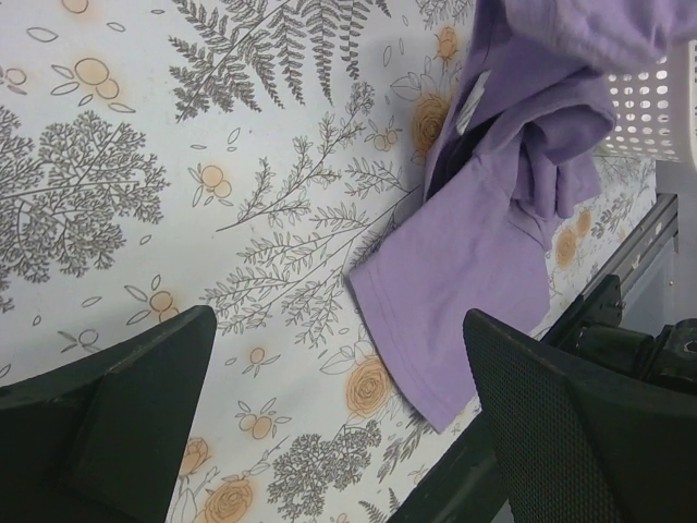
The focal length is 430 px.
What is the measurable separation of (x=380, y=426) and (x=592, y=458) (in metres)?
0.229

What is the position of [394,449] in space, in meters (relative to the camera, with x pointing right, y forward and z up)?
(0.039, 0.301, -0.130)

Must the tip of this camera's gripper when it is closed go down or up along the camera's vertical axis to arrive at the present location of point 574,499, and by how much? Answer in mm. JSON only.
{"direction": "down", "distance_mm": 26}

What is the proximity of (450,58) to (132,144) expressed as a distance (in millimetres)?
208

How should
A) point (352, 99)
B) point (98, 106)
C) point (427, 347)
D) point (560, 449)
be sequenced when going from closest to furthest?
point (560, 449), point (98, 106), point (352, 99), point (427, 347)

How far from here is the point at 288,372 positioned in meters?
0.236

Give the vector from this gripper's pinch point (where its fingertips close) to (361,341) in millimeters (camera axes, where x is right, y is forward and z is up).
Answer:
(14, 117, -29)

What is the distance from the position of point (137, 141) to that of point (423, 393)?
24.4cm

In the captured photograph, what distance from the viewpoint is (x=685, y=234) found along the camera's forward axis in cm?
58.8

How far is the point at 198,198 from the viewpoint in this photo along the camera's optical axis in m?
0.193

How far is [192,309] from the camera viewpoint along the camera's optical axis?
13.9 centimetres

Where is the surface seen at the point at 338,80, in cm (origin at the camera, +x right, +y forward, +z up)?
(-0.1, 22.8, 9.9)

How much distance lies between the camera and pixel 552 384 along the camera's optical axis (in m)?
0.087

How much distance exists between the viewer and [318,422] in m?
0.255

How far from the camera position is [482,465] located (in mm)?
374

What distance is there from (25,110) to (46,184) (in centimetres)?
2.6

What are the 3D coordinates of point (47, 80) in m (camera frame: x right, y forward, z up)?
(-0.107, 0.153, 0.067)

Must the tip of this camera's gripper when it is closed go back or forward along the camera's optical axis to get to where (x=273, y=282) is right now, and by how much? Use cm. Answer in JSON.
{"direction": "forward", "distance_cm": 7.3}

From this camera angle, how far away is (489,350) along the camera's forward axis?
0.406ft

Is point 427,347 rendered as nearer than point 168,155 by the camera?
No

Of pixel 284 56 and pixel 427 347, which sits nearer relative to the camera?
pixel 284 56

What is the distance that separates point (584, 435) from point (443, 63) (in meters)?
0.257

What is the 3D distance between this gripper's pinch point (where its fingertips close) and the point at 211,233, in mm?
83

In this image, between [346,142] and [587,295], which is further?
[587,295]

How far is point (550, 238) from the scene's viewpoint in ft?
1.255

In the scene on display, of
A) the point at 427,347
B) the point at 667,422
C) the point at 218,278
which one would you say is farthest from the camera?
the point at 427,347

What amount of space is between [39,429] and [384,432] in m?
0.256
